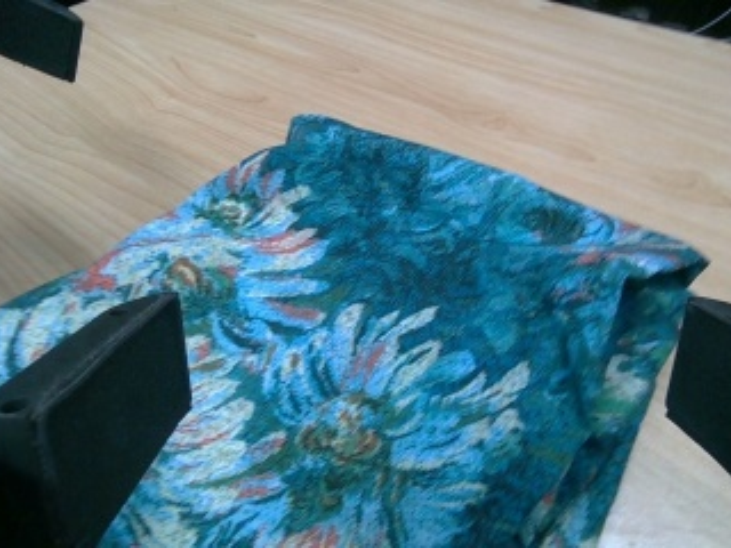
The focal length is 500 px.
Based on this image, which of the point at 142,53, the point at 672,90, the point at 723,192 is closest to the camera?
the point at 723,192

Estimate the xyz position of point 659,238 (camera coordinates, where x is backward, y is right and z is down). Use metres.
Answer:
(-0.161, 0.098, -0.012)

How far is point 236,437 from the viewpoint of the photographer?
158mm

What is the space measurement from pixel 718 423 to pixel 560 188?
7.23 inches

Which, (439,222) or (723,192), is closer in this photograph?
(439,222)

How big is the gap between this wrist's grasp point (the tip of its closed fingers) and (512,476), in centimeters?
5.5

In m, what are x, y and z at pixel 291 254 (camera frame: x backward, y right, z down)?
(-0.210, -0.031, -0.008)

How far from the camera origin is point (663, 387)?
169 mm

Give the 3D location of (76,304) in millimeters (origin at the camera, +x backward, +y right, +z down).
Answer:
(-170, -98, 10)

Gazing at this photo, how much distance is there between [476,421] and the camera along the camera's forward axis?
5.73 inches

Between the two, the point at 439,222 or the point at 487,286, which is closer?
the point at 487,286

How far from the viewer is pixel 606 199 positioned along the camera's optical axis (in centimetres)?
23.4

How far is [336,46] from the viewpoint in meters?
0.356

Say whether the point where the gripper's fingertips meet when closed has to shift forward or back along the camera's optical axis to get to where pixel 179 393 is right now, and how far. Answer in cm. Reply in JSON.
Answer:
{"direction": "back", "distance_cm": 2.5}

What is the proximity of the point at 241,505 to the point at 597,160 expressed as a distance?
230mm

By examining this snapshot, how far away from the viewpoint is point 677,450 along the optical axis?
0.155 metres

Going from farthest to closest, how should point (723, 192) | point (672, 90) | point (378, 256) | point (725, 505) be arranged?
point (672, 90)
point (723, 192)
point (378, 256)
point (725, 505)

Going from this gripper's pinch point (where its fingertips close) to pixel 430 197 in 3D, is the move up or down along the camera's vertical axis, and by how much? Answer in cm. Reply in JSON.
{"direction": "up", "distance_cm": 3.8}

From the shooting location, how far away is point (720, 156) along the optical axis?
25.2cm

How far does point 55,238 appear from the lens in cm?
23.7

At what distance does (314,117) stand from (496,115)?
4.53 inches

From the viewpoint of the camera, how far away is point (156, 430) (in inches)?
3.14

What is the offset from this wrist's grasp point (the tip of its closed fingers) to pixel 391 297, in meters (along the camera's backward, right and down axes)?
(-0.078, -0.002, 0.003)

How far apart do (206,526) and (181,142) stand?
214 mm

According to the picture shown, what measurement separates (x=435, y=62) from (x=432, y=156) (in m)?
0.158

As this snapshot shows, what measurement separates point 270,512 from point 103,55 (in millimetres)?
357

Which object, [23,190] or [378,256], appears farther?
[23,190]
